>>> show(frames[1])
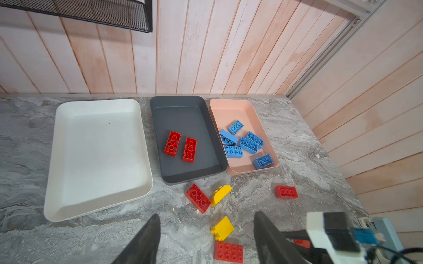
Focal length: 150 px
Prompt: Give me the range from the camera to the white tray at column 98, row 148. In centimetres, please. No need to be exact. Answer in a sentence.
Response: I'd estimate 38 cm.

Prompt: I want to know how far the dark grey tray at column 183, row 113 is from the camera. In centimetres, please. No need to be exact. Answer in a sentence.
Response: The camera is 52 cm from the dark grey tray at column 183, row 113.

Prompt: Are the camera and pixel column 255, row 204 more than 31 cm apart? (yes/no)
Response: Yes

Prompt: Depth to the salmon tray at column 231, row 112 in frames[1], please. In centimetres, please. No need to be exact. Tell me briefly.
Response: Roughly 60 cm from the viewpoint.

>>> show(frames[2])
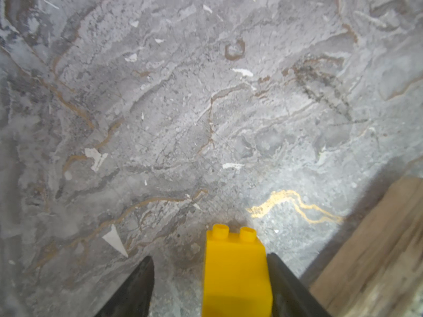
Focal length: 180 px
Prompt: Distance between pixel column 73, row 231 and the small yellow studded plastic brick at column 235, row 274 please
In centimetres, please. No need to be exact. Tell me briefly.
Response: Roughly 10 cm.

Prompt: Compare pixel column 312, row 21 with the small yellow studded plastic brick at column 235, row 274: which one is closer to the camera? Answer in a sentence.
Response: That would be the small yellow studded plastic brick at column 235, row 274.

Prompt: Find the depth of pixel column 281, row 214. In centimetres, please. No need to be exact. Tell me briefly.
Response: About 11 cm.

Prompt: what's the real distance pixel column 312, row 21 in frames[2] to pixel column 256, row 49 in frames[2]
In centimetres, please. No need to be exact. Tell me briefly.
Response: Approximately 4 cm.

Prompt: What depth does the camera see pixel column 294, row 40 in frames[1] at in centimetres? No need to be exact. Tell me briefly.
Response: Roughly 57 cm.

